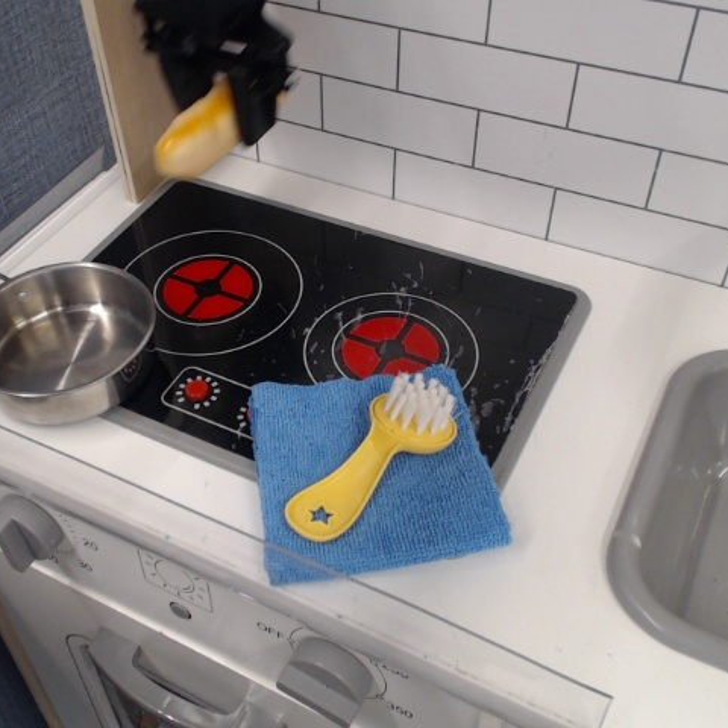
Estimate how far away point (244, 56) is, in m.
0.483
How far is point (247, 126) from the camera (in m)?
0.508
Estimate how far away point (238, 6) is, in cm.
48.5
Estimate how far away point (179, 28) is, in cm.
48.9
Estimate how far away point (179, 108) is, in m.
0.533
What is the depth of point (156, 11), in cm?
50.5
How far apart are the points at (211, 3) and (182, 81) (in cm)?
6.1
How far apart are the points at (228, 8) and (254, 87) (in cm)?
4.1
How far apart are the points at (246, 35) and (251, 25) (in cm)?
1.1
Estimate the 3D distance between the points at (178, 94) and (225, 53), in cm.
4.1
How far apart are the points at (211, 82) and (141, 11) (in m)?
0.056
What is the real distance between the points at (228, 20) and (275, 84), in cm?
4.1
